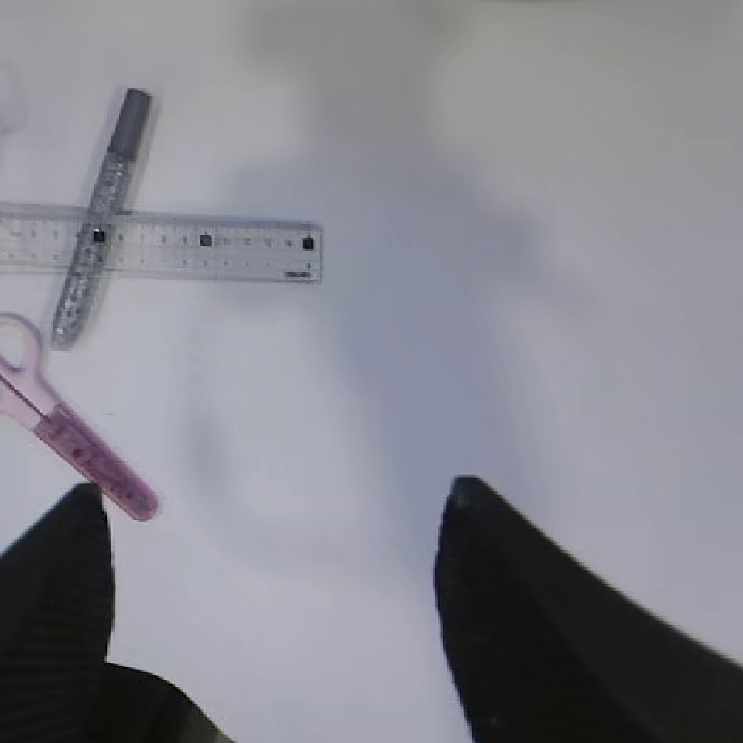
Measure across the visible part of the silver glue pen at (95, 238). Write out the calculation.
Real span ≈ 13.0 cm
Opposite edges: (61, 348), (142, 91)
Span in the image = √((142 - 61)² + (348 - 91)²) = 269 px
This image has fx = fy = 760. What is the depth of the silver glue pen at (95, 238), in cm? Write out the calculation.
Distance = focal length × real span / span in the image = 760 × 13.0 / 269 = 36.7 cm
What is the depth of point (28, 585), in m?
0.09
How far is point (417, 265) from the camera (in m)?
0.37
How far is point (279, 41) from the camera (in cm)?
37.6
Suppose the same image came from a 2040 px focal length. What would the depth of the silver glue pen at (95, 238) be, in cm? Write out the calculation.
Distance = focal length × real span / span in the image = 2040 × 13.0 / 269 = 98.6 cm
